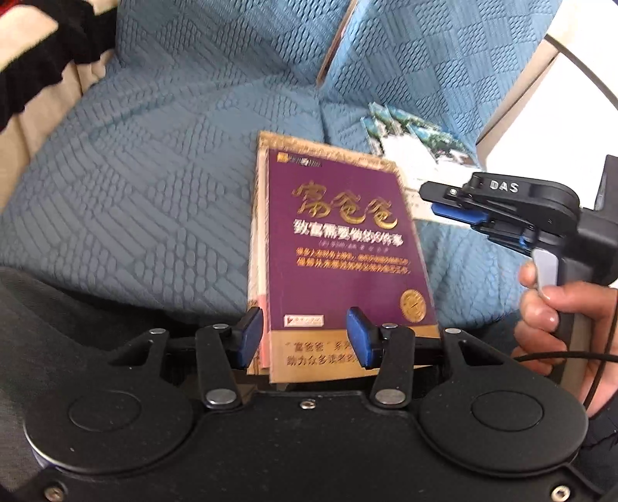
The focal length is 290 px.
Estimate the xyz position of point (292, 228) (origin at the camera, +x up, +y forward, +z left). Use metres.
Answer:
(0.015, 0.258, 0.011)

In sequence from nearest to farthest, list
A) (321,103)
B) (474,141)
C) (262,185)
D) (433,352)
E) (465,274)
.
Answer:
(433,352)
(262,185)
(465,274)
(321,103)
(474,141)

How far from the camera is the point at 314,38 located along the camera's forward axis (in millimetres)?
379

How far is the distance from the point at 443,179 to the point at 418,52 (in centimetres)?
22.9

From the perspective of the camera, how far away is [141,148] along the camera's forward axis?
280mm

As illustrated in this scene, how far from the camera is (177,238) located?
24.3 centimetres

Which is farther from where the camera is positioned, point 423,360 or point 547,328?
point 547,328

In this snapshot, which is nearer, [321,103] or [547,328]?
[547,328]

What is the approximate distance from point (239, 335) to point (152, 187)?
224 millimetres

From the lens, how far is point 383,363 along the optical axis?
3.00 inches

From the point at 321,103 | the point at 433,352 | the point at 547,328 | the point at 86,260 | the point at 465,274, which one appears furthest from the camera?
the point at 321,103

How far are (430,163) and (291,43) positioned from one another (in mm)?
303

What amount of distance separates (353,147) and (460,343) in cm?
37.4

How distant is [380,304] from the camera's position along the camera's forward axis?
247 mm

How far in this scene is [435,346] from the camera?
3.47 inches

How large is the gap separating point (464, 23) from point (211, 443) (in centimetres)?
58.0

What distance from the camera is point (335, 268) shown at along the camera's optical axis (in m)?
0.250

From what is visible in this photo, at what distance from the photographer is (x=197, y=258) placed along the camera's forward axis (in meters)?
0.241

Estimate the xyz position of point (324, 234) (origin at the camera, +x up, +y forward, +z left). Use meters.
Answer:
(0.009, 0.264, -0.017)

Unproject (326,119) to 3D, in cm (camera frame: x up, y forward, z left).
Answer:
(19.8, 43.5, -3.3)

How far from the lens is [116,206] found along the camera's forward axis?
0.238 m

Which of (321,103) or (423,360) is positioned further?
(321,103)

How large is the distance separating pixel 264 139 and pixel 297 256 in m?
0.173
